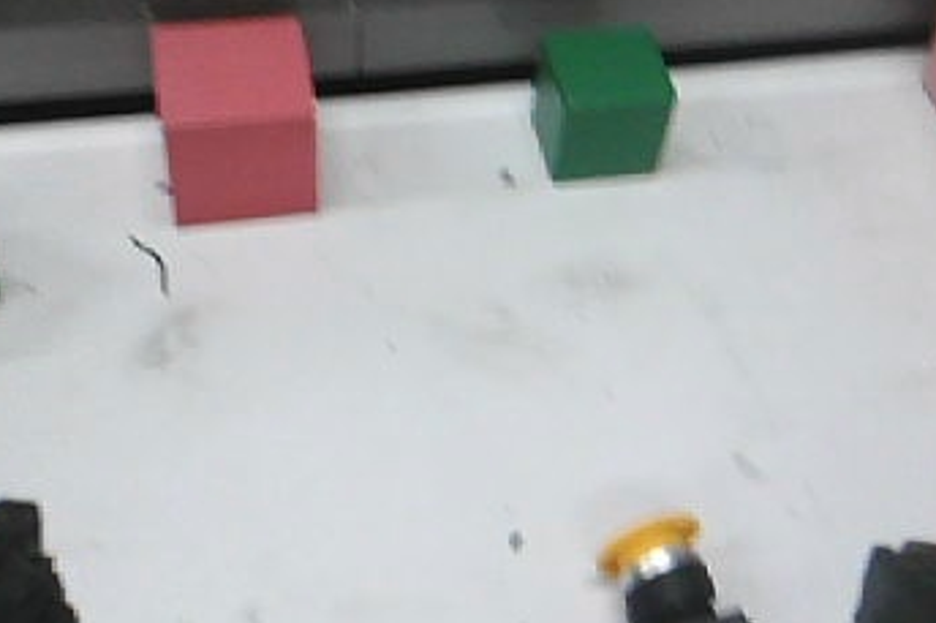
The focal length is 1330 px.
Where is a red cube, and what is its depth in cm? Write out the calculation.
Location: (235, 99)
Edge pixels: (228, 19), (245, 215)
Apparent size = √((245 − 228)² + (215 − 19)²) = 197 px
Actual size ≈ 7.8 cm
Depth = focal length × actual size ÷ apparent size = 1330 × 7.8 ÷ 197 = 52.7 cm
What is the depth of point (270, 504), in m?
0.47
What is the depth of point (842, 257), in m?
0.56
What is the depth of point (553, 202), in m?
0.57
